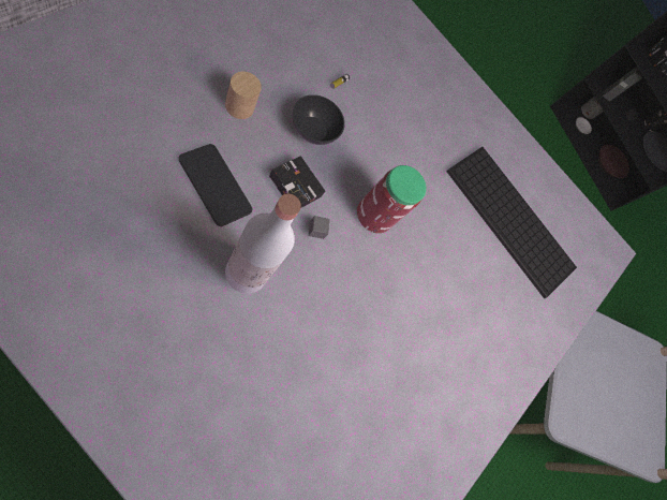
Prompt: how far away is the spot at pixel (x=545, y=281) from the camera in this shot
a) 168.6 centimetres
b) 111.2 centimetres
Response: b

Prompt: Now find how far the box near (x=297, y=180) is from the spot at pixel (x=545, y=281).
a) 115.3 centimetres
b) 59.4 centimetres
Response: b

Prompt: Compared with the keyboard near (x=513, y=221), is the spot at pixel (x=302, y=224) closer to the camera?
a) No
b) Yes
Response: b

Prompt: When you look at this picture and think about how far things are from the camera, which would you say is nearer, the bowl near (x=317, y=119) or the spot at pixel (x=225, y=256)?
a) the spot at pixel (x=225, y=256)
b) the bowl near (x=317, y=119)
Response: a

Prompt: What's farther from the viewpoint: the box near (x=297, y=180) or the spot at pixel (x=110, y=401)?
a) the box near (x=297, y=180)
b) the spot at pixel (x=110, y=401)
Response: a

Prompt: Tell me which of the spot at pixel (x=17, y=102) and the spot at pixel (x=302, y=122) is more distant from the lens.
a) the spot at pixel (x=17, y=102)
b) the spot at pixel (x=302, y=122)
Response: b

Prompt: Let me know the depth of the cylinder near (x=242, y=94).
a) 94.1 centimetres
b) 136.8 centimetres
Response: a

